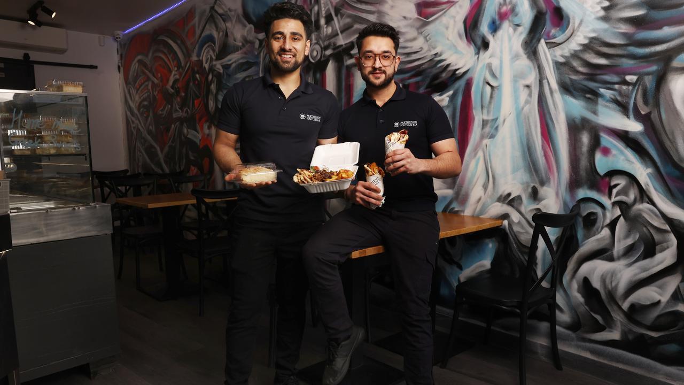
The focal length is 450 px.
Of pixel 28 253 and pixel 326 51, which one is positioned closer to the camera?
pixel 28 253

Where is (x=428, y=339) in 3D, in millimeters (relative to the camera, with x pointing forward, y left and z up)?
(1844, -357, -602)

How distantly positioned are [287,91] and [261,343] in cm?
161

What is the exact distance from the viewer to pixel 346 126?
2195 mm

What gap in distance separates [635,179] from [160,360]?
267 cm

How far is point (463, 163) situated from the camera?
2820 millimetres

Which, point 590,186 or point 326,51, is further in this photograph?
point 326,51

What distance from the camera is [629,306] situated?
87.2 inches

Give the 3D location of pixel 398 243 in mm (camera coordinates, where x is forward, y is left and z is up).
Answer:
(1925, -242, -216)

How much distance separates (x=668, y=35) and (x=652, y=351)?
4.83 ft

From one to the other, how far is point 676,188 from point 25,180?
3.23m

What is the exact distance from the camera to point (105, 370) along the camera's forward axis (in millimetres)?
2393

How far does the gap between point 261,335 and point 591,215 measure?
6.74ft

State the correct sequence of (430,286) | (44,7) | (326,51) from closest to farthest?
1. (430,286)
2. (326,51)
3. (44,7)

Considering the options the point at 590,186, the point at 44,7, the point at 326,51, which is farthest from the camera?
the point at 44,7

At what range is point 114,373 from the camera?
7.88 feet

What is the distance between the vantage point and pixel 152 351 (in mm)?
2654

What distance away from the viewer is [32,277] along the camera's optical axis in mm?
2148

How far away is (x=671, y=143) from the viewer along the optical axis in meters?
2.04

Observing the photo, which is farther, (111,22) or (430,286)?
(111,22)

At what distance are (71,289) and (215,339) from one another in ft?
2.98

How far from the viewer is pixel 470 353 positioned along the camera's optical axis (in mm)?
2605

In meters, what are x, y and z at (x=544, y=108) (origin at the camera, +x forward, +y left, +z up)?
(2.44, -1.10, 0.45)
